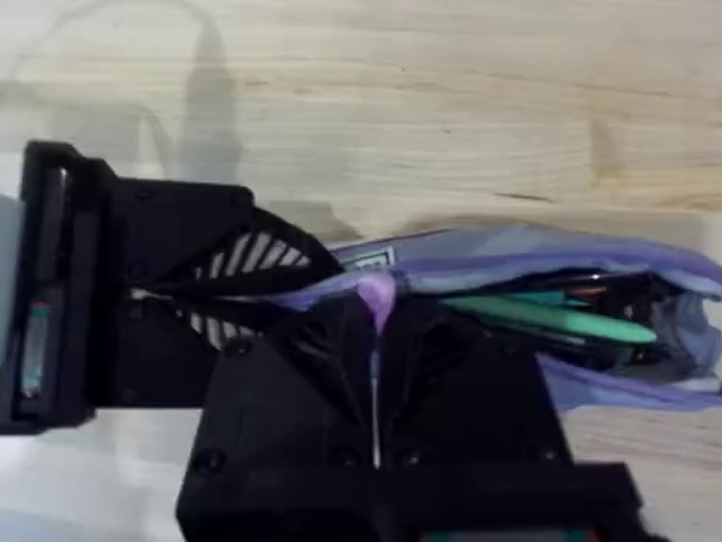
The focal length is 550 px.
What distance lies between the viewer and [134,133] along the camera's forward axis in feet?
1.141

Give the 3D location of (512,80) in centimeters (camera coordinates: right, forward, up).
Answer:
(8.6, 31.1, 10.9)

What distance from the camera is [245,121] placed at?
33.6 cm

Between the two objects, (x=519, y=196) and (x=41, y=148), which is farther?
(x=519, y=196)

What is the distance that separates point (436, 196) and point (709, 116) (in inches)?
6.00

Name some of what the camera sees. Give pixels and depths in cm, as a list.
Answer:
- green pen (569,319): 25.1 cm
- darker pen (606,286): 24.8 cm

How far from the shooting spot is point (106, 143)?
0.351m

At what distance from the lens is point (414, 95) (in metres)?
0.320

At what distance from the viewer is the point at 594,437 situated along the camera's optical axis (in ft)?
0.978

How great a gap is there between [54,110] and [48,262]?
8.52 inches

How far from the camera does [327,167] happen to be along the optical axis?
0.327m

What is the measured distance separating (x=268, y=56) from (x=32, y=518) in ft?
1.059

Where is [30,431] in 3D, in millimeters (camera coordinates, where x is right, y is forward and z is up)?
(-108, 183, -53)

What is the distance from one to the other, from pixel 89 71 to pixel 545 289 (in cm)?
31.1

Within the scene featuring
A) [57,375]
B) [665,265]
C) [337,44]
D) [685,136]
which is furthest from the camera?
[337,44]

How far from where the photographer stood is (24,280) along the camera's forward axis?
18.7 cm

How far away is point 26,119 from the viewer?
0.360 meters
